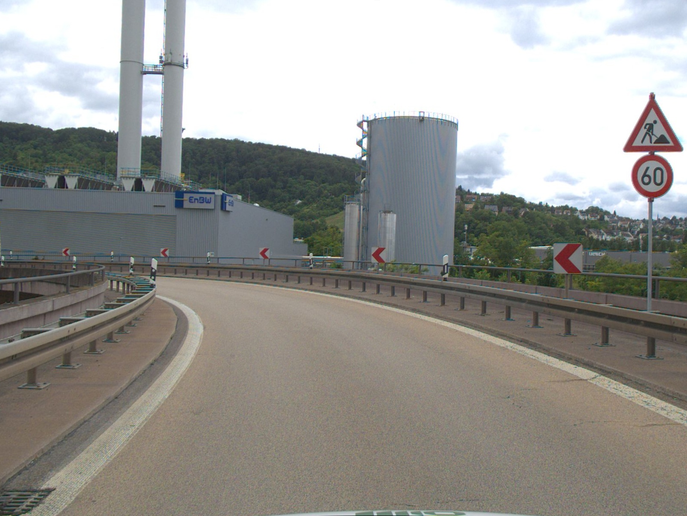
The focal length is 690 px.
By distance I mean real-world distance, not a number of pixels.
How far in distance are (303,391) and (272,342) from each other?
14.5 feet

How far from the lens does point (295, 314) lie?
58.2 ft

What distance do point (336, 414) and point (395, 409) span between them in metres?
0.62

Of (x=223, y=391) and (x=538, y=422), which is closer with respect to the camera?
(x=538, y=422)

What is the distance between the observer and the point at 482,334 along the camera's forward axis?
12872 millimetres

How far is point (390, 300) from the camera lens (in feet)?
68.2

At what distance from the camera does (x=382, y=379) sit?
8607 mm

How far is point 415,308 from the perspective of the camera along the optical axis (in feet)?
59.6

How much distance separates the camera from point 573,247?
39.3ft

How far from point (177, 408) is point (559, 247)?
7487mm

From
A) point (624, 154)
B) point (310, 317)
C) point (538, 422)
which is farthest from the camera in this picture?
point (310, 317)

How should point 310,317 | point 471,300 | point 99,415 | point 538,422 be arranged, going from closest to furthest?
point 538,422, point 99,415, point 310,317, point 471,300

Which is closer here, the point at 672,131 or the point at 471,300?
the point at 672,131

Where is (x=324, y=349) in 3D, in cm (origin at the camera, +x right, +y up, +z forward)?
(-31, -143, 1143)

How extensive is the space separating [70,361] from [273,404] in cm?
328

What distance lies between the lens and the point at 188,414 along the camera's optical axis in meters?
6.91

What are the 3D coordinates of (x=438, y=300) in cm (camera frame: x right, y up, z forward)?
(283, -120, 2049)

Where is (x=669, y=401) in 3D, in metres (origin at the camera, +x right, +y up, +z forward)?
(3.34, -1.40, 6.99)

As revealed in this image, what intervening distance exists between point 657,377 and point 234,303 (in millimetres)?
16179

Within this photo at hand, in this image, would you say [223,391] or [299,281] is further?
[299,281]

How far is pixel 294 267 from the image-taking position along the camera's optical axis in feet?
110

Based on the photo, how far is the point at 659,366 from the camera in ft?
28.3

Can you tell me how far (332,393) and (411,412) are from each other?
1256 mm
